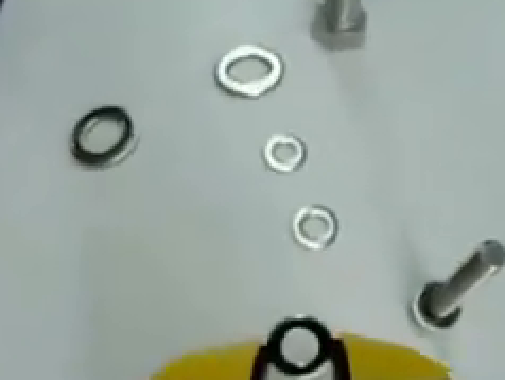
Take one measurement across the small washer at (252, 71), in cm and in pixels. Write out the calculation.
True size ≈ 3.5 cm
Edges: (217, 71), (283, 71)
Size in the image = 283 - 217 = 66 px
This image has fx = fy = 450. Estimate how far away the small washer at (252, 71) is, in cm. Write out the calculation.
Depth = focal length * true size / size in the image = 450 * 3.5 / 66 = 23.9 cm
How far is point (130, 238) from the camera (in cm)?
18.0
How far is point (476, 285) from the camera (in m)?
0.12
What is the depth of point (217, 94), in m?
0.23
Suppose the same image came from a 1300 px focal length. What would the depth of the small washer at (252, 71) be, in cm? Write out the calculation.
Depth = focal length * true size / size in the image = 1300 * 3.5 / 66 = 68.9 cm
